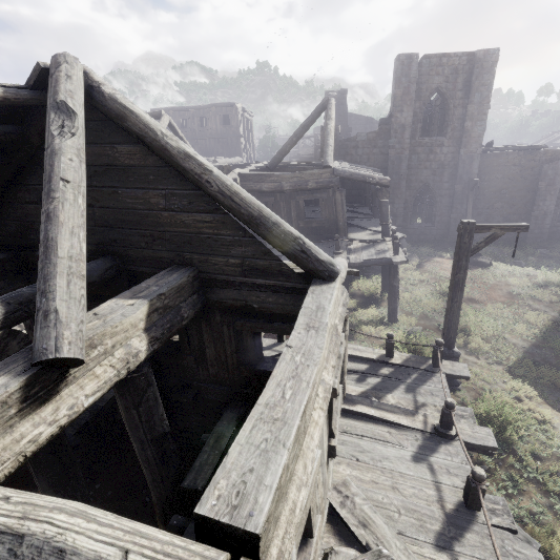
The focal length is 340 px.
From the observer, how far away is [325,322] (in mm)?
4167

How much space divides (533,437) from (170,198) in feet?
31.7

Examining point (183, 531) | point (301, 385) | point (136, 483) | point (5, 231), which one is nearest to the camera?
point (301, 385)

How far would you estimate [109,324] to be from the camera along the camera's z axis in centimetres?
395

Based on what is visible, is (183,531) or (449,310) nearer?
(183,531)

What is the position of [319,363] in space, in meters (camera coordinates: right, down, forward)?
(0.41, 0.87, 3.50)

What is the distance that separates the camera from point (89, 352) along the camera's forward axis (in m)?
3.67

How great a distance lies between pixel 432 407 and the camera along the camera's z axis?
288 inches

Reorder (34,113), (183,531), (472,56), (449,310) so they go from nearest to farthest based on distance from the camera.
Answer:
(183,531)
(34,113)
(449,310)
(472,56)

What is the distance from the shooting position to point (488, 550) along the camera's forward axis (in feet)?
14.9

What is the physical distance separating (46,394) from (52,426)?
31 centimetres

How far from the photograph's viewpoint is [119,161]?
570cm

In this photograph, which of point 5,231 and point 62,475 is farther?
point 5,231

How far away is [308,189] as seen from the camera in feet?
49.8

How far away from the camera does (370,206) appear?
22.2 meters

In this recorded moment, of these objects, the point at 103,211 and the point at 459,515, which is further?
the point at 103,211

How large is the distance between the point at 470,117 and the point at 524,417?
20846 mm

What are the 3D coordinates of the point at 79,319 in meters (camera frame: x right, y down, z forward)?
(-2.05, 0.41, 3.39)

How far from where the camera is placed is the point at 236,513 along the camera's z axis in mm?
1847

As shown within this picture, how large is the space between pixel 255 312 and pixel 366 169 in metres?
14.8

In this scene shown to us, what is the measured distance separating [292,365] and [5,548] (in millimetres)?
2321

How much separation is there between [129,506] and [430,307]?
13.1m

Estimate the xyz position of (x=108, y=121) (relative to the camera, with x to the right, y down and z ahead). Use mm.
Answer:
(-2808, -2590, 5520)
